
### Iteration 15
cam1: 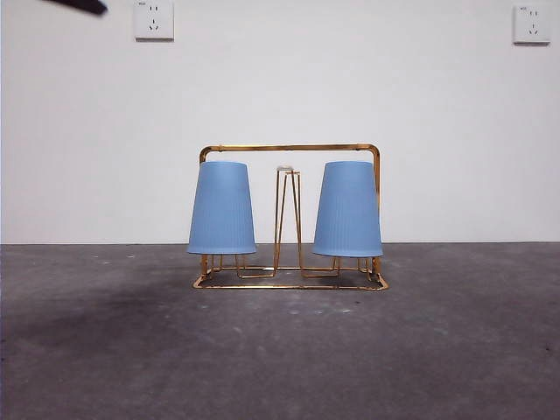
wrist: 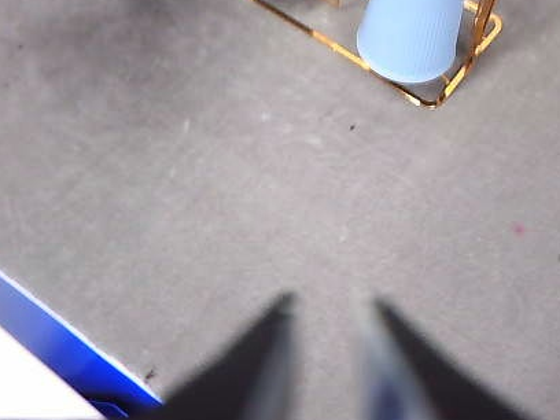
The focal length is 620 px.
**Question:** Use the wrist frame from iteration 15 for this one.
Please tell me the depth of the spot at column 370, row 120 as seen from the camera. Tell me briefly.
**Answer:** Roughly 51.4 cm from the viewpoint.


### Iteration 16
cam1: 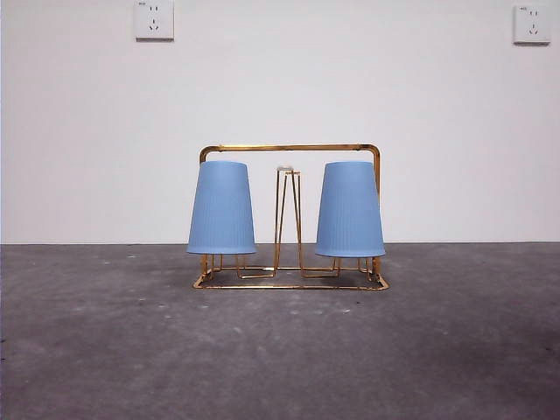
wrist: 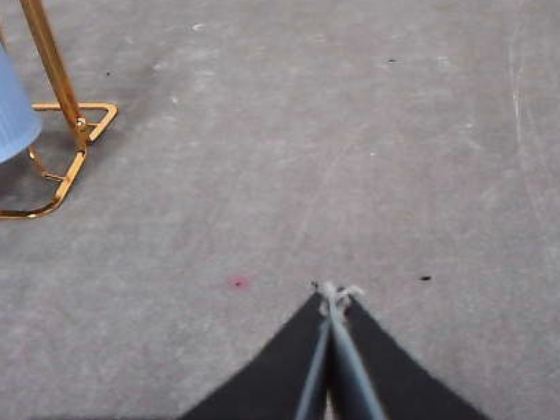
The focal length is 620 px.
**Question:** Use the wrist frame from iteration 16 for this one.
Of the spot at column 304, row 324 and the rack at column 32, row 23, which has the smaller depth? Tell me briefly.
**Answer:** That's the spot at column 304, row 324.

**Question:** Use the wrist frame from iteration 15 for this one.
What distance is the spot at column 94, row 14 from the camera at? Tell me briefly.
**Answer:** 56.8 cm, roughly.

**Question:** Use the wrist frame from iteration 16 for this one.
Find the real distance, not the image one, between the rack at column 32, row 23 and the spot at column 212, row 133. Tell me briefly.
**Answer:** Looks like 11.9 cm.

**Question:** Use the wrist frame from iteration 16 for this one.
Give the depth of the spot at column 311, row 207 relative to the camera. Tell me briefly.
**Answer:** Close to 33.7 cm.

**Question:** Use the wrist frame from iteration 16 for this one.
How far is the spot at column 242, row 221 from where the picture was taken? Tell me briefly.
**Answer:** 33.3 cm.

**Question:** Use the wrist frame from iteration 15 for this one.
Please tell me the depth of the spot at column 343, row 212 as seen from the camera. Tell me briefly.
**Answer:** 47.9 cm or so.

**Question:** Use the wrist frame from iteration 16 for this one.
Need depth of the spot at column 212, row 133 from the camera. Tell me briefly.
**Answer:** Depth: 40.8 cm.

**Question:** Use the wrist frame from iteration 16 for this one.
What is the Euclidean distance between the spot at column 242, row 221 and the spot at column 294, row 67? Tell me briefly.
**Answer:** Straight line: 18.9 cm.

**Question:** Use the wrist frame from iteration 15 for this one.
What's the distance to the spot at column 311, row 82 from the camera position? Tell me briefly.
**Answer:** That's 53.2 cm.

